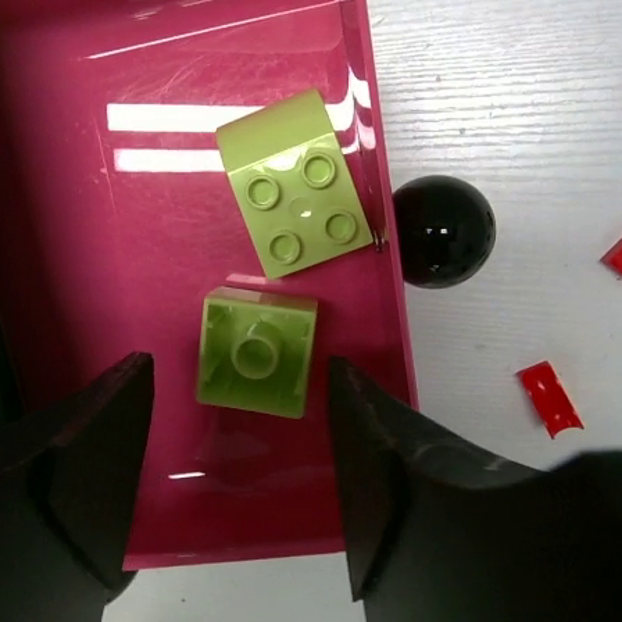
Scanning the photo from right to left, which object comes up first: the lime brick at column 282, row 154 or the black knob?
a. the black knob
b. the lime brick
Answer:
a.
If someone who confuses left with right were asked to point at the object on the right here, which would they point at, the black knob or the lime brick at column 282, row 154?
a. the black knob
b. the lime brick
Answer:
b.
